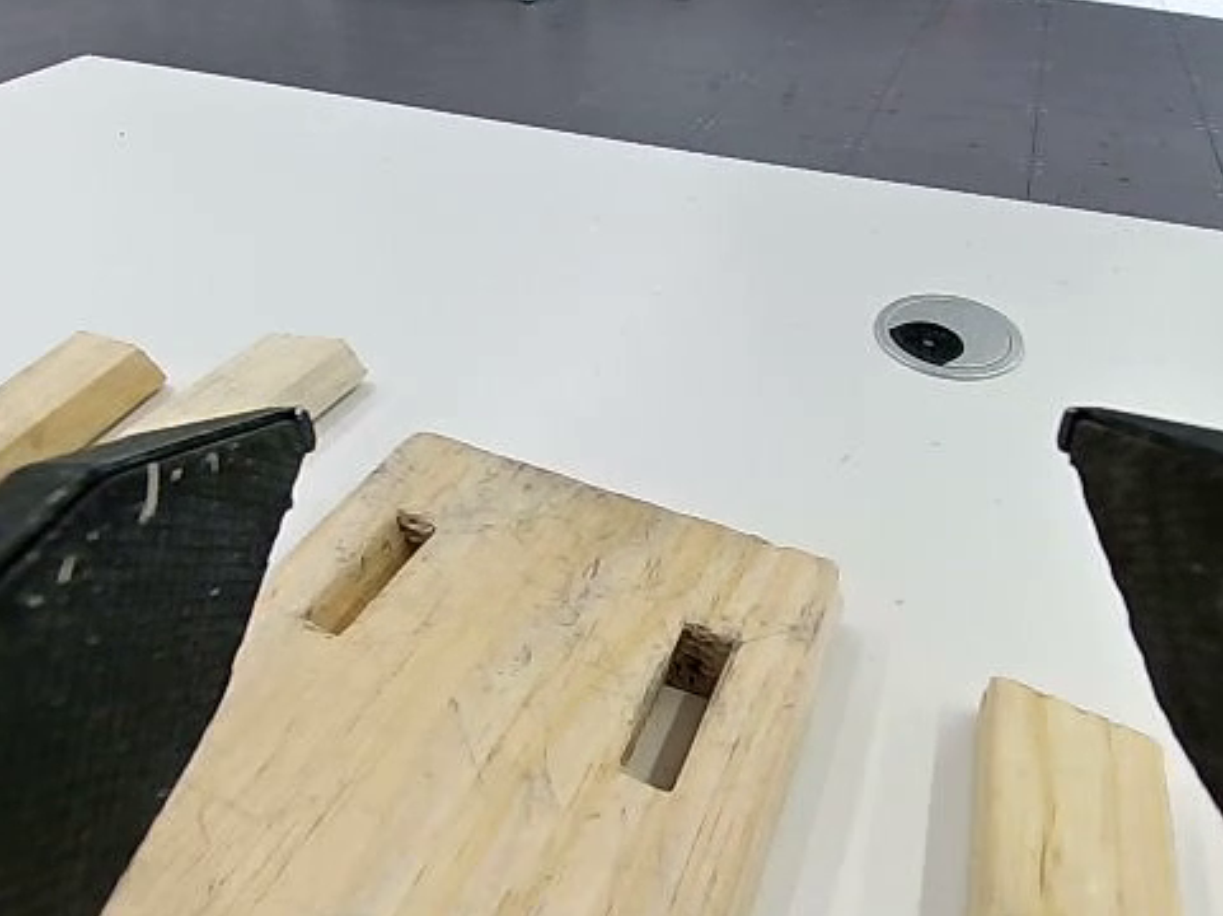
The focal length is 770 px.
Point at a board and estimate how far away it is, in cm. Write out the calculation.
Position in the image: (1071, 807)
Endpoints: (975, 812), (1168, 812)
Size in the image = 1168 - 975 = 193 px
True size ~ 3.8 cm
Distance from the camera = focal length * true size / size in the image = 770 * 3.8 / 193 = 15.2 cm
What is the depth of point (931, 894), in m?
0.17
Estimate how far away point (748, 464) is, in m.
0.27
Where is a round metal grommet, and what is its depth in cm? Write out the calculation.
Position in the image: (936, 334)
Endpoints: (878, 337), (1020, 337)
Size in the image = 1020 - 878 = 142 px
True size ~ 5.8 cm
Distance from the camera = focal length * true size / size in the image = 770 * 5.8 / 142 = 31.5 cm
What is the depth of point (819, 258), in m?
0.37
